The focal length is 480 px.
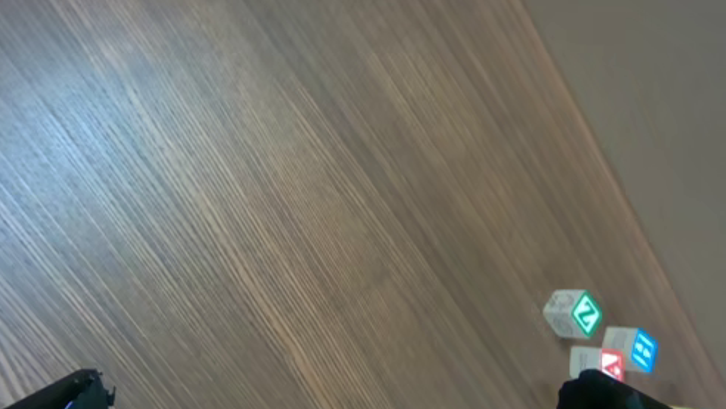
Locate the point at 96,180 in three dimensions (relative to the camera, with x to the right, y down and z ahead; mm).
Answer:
(-159, -14, 279)

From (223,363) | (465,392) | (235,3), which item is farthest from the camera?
(465,392)

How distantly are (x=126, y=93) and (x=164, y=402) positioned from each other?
0.190 metres

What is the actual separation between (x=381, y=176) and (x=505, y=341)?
0.562 feet

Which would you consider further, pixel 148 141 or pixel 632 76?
pixel 632 76

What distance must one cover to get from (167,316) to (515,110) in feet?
1.127

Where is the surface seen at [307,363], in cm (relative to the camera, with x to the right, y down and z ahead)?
(-3.7, 10.7, 31.6)

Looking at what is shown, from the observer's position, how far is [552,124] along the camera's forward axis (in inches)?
18.39

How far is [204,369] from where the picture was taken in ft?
0.936

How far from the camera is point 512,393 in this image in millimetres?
387

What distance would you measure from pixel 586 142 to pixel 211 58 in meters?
0.362

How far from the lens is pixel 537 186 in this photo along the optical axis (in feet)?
1.453

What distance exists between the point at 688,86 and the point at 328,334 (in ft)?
1.169

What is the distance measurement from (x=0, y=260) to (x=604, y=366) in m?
0.438

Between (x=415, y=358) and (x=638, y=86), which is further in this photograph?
(x=638, y=86)

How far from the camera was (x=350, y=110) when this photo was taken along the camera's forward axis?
36.9 centimetres

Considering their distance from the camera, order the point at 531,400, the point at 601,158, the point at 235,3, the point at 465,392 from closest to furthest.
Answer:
the point at 235,3
the point at 465,392
the point at 531,400
the point at 601,158

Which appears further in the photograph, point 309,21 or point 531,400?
point 531,400

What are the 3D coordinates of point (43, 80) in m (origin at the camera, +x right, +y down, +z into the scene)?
(-0.189, -0.073, 0.276)

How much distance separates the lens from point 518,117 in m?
0.449

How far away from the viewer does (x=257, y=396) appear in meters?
0.296

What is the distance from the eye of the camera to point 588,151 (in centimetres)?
48.3

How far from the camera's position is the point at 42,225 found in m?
0.261
